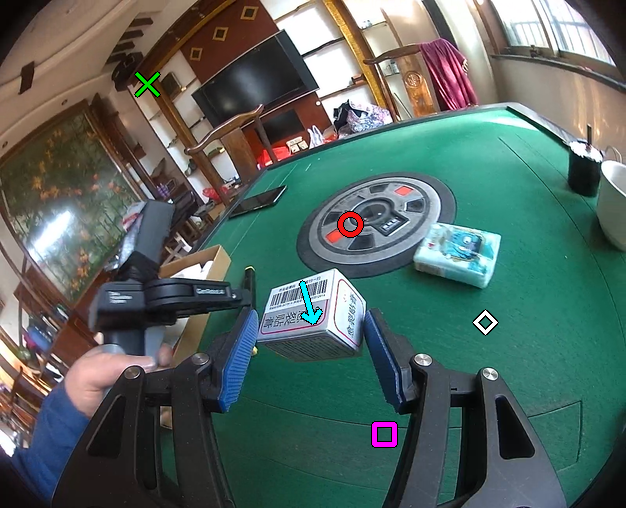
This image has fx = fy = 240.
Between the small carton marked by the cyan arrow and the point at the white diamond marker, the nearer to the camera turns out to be the small carton marked by the cyan arrow.
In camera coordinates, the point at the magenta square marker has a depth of 12.3 centimeters.
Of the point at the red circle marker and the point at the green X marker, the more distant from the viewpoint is the point at the green X marker.
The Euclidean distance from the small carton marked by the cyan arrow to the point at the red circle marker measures 23.6 centimeters.
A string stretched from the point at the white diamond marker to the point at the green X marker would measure 345.4 centimeters.
